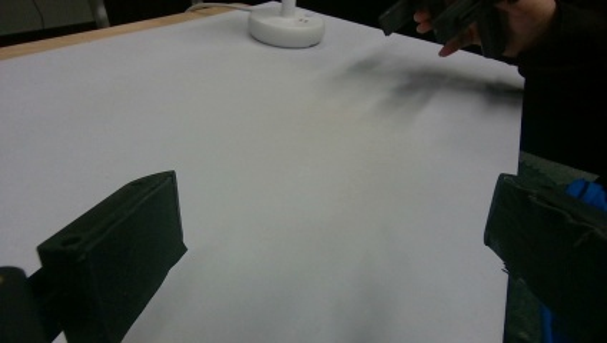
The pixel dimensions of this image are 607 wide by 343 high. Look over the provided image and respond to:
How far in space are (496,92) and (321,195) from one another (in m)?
0.327

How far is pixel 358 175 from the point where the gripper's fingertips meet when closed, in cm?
13.8

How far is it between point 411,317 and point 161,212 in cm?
14.1

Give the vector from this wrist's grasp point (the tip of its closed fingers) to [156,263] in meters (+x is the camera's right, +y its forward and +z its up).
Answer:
(-0.046, -0.036, -0.016)

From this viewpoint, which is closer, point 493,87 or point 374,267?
point 374,267

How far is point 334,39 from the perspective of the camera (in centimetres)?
51.1

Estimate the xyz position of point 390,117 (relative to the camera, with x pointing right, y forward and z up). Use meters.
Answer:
(0.090, 0.325, 0.057)

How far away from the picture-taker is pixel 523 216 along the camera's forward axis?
7.5 cm

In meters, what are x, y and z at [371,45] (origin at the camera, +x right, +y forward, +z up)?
(0.111, 0.510, 0.209)

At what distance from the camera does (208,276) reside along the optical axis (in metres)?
0.168

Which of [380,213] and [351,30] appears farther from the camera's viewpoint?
[351,30]

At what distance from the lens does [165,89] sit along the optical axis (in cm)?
32.2

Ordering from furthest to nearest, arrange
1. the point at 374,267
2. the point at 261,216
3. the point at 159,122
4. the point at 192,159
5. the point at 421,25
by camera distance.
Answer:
the point at 421,25 > the point at 159,122 > the point at 192,159 > the point at 261,216 > the point at 374,267

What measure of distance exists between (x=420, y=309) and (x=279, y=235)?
89 mm

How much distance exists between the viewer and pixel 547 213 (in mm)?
69

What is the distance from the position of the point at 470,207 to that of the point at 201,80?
294mm

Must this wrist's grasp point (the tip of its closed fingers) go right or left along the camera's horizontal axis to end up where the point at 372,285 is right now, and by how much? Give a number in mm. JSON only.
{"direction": "right", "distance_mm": 29}

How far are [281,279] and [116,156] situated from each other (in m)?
0.161

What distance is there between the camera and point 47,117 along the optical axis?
263mm

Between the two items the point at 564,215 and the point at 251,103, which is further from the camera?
the point at 251,103

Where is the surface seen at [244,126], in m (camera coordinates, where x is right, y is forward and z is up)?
(-0.054, 0.284, 0.041)

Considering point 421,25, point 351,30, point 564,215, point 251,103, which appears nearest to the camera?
point 564,215

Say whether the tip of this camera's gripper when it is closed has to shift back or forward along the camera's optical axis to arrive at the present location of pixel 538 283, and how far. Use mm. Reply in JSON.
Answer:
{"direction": "back", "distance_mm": 42}

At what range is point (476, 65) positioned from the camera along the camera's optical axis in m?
0.485

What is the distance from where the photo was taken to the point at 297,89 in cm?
35.3

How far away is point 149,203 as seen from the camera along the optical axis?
7.5cm
